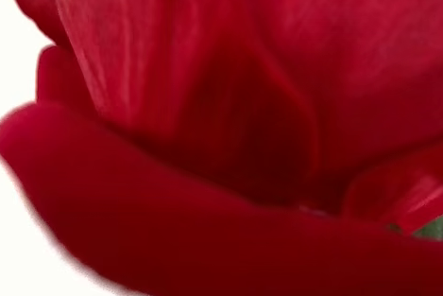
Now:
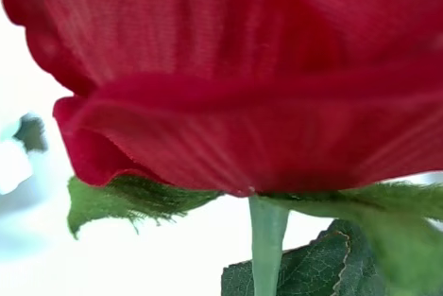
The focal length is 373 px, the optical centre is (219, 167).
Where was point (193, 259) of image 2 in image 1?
out of view
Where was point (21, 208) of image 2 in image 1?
out of view
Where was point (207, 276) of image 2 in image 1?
out of view
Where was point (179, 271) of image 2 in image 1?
out of view
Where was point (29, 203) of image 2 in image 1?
out of view
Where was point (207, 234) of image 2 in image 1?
out of view
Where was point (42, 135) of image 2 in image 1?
out of view
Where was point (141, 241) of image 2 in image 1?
out of view
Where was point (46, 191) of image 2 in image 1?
out of view
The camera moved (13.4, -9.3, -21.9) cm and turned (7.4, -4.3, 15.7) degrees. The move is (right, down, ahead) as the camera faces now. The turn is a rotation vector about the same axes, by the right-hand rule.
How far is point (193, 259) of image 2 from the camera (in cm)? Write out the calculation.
Same point in image 1: out of view, so can't triangulate
Depth by eye ≈ 29.8 cm
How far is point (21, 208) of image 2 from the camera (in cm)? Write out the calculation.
Same point in image 1: out of view, so can't triangulate
Depth by eye ≈ 29.4 cm
